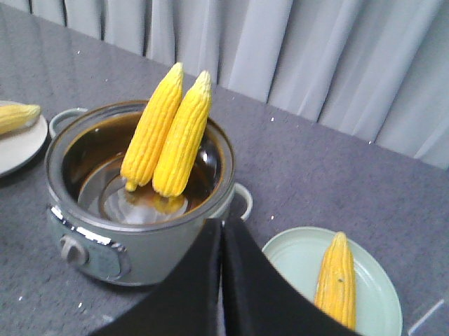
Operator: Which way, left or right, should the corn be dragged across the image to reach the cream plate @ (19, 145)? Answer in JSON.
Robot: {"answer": "left"}
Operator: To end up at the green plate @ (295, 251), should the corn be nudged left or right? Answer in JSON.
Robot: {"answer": "right"}
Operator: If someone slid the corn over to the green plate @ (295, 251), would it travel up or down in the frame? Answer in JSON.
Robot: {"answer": "down"}
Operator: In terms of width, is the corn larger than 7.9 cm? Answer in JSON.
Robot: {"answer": false}
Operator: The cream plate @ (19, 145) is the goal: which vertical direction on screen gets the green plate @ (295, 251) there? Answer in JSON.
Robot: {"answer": "up"}
